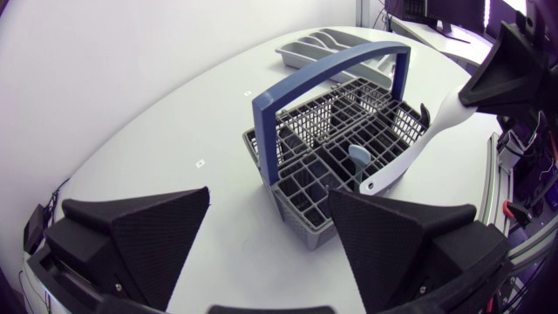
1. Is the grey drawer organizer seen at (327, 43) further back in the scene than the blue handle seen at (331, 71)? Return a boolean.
true
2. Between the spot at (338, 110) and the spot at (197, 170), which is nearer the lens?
the spot at (338, 110)
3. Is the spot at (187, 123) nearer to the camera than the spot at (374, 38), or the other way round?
the spot at (187, 123)
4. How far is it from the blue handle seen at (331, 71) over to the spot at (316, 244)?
~0.186 m
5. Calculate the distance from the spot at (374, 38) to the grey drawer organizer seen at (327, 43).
~0.272 m
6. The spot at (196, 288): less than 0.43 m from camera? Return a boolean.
true
